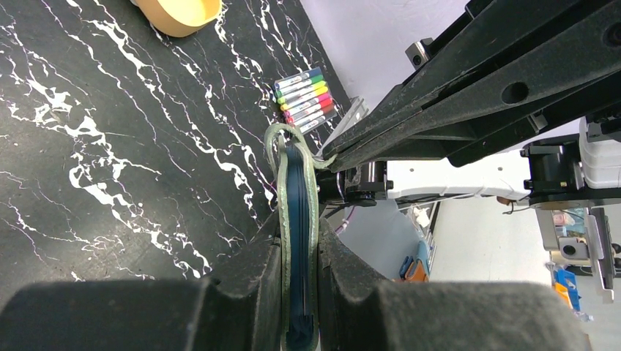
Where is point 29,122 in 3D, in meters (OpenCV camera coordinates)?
(-0.254, -0.052, 0.289)

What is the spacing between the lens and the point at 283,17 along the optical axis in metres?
0.594

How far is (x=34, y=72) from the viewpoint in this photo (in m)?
0.297

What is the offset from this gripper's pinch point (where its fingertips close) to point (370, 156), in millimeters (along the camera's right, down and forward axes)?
(33, -28, 0)

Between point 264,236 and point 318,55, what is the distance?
0.623 meters

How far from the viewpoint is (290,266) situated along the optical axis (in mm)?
104

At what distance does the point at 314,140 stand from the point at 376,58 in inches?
9.44

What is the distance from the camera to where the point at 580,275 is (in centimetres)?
232.9

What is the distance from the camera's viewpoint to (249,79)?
507 millimetres

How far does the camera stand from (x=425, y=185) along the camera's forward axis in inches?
18.62

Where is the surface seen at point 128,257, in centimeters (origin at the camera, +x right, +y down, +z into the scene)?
(-19.0, 8.5, 33.8)

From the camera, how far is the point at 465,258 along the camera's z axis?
8.393 ft

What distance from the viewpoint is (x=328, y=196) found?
21.65 inches

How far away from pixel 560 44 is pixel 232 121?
16.11 inches

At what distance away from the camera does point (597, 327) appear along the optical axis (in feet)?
6.808

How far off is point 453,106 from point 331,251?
85 millimetres

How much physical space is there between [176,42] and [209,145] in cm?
14.2

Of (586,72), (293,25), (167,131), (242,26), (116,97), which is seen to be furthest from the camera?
(293,25)

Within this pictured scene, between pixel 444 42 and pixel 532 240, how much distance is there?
9.395ft

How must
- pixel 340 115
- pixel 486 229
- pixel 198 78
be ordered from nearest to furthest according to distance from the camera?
pixel 198 78 < pixel 340 115 < pixel 486 229

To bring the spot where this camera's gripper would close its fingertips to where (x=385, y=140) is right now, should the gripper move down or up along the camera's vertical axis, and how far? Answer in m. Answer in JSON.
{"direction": "up", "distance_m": 0.035}

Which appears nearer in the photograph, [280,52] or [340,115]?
[280,52]

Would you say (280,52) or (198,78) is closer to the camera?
(198,78)

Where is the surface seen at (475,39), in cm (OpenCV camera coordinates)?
(7.0, -5.7, 12.9)

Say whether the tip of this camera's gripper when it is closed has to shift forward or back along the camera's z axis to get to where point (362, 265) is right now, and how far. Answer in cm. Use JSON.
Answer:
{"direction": "back", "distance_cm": 6.6}

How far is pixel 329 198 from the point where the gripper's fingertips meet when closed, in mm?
405
